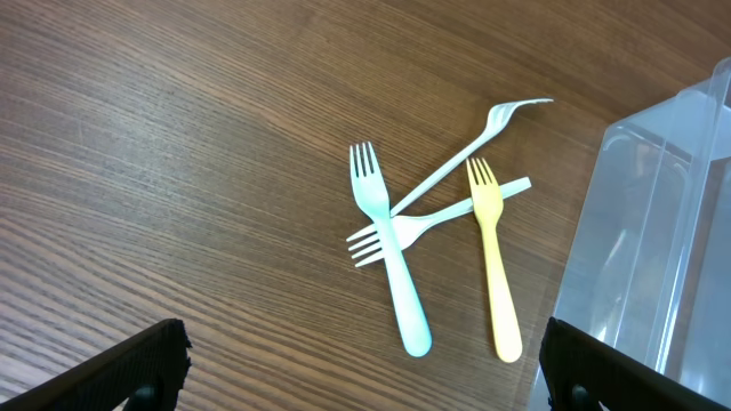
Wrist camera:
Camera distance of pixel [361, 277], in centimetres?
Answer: 26.7 centimetres
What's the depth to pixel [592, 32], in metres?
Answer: 0.343 metres
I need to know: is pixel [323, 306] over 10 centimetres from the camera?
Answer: yes
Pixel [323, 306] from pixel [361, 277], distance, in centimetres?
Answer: 3.3 centimetres
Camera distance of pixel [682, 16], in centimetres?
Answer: 37.2 centimetres
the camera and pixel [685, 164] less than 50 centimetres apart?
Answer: yes
